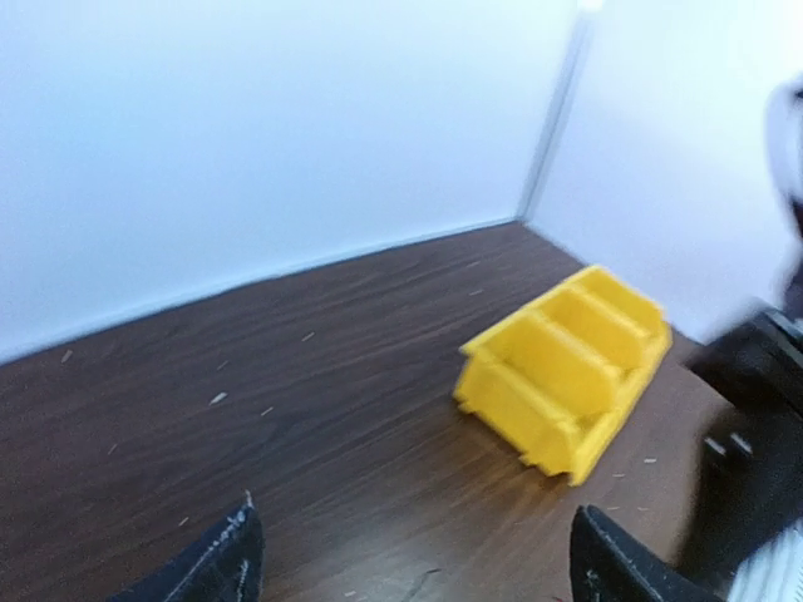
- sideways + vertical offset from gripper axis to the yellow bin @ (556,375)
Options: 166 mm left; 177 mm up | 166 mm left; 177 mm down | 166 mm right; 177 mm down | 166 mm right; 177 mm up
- 166 mm right; 177 mm down
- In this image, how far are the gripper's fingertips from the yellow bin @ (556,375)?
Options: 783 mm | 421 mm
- 421 mm
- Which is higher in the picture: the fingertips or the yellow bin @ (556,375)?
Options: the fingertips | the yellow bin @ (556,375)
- the yellow bin @ (556,375)
